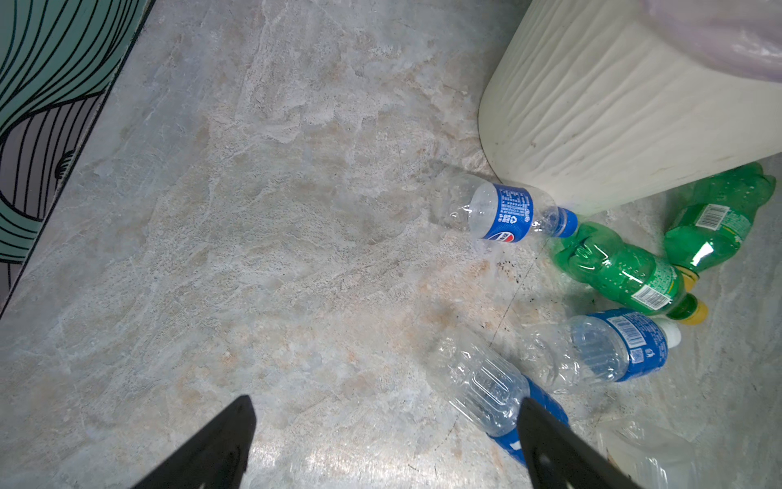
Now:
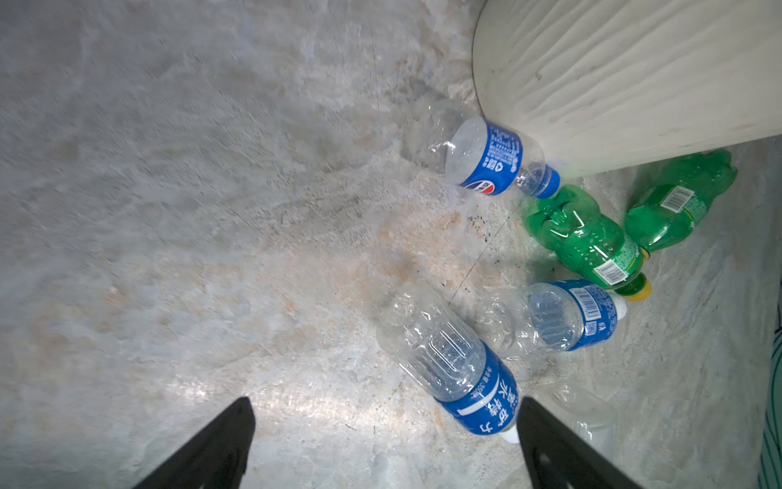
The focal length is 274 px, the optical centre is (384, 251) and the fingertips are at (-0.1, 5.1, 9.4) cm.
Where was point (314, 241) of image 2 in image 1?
[366, 301]
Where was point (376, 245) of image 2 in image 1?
[417, 298]
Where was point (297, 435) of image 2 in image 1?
[367, 474]
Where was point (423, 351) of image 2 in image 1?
[468, 387]
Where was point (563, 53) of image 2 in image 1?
[549, 126]
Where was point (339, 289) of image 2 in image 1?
[390, 339]
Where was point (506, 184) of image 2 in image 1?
[523, 232]
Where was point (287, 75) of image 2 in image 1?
[337, 179]
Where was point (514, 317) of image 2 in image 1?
[553, 350]
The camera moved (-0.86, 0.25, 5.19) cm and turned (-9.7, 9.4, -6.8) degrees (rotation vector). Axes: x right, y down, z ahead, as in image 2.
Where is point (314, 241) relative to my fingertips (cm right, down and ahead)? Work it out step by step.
Same point in image 1: (366, 301)
Lens distortion: small
With the camera's turn undone = (366, 301) rotated by (9.7, -9.4, 6.8) degrees = (317, 250)
Shift in y = 250 - 241 = 9 px, too small to triangulate
Estimated depth ~ 23.5 cm
Right of the camera = (x - centre x) * depth / focal length = (314 - 384) * 23.5 / 274 = -6.0 cm
Down from the camera = (y - centre y) * depth / focal length = (241 - 251) * 23.5 / 274 = -0.9 cm
From the fingertips = (right, down, depth) - fingertips = (-6.0, -0.9, 23.5) - (-0.1, 5.1, 9.4) = (-5.9, -6.0, 14.1) cm
Is that point where the fingertips would close? no
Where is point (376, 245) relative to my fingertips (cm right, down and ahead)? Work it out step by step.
Same point in image 1: (417, 298)
Lens distortion: small
With the camera's turn undone = (417, 298) rotated by (9.7, -9.4, 6.8) degrees = (369, 252)
Shift in x = 369 - 376 = -7 px, too small to triangulate
Estimated depth ~ 25.3 cm
Right of the camera = (x - centre x) * depth / focal length = (376 - 384) * 25.3 / 274 = -0.7 cm
Down from the camera = (y - centre y) * depth / focal length = (245 - 251) * 25.3 / 274 = -0.6 cm
From the fingertips = (right, down, depth) - fingertips = (-0.7, -0.6, 25.3) - (-0.1, 5.1, 9.4) = (-0.6, -5.7, 15.9) cm
Is that point where the fingertips would close? no
